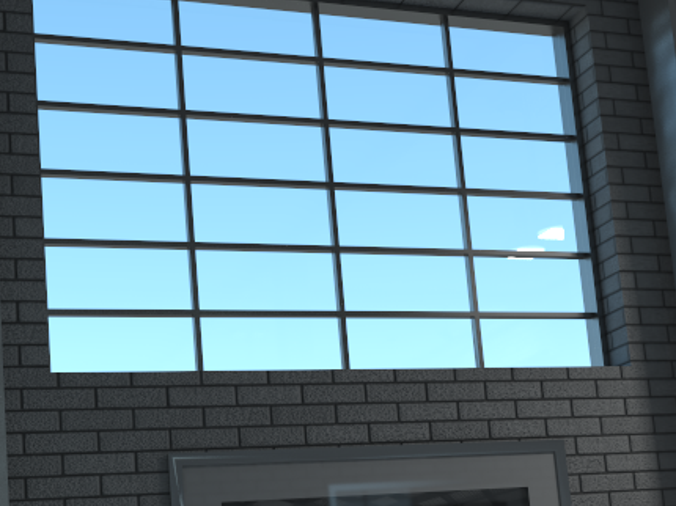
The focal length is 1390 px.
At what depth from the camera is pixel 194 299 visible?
4.99m

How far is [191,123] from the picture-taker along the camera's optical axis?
17.1ft

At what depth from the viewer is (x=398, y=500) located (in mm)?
4817

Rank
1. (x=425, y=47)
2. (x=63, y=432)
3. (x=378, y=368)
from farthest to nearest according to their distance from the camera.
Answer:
(x=425, y=47) → (x=378, y=368) → (x=63, y=432)

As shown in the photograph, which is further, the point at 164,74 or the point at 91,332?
the point at 164,74

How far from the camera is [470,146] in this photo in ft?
18.3

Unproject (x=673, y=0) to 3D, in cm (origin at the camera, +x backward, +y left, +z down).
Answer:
(-550, -131, -98)

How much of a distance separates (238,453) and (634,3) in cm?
257

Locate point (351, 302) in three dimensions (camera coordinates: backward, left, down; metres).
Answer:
(-5.21, -0.05, 0.19)

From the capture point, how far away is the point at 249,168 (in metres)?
5.23

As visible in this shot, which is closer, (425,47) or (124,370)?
(124,370)

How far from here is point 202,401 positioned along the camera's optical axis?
185 inches

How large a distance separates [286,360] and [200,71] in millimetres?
1122

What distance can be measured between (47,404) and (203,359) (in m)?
0.63

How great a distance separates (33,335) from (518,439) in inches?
69.4

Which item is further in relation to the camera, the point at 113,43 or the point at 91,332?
the point at 113,43

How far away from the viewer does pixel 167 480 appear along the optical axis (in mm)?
4581

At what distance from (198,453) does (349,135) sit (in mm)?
1453

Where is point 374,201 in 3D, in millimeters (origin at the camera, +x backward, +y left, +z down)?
(-5366, -143, -192)

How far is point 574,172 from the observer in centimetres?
572

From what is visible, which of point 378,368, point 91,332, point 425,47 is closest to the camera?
point 91,332

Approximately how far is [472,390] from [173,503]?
119 centimetres

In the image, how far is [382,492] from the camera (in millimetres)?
4805
